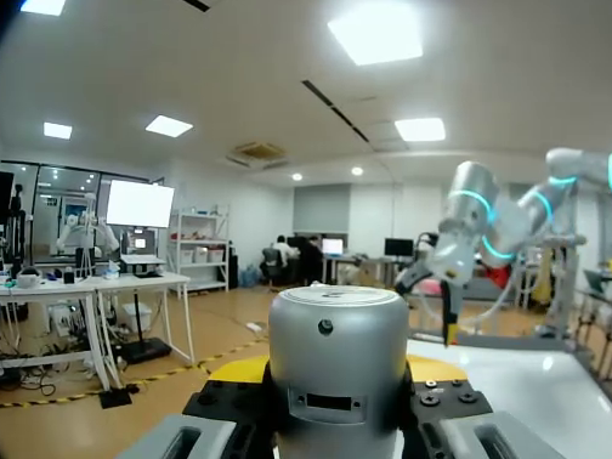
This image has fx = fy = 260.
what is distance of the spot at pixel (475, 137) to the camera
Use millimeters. 2867mm
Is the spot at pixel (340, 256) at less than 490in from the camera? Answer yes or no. Yes
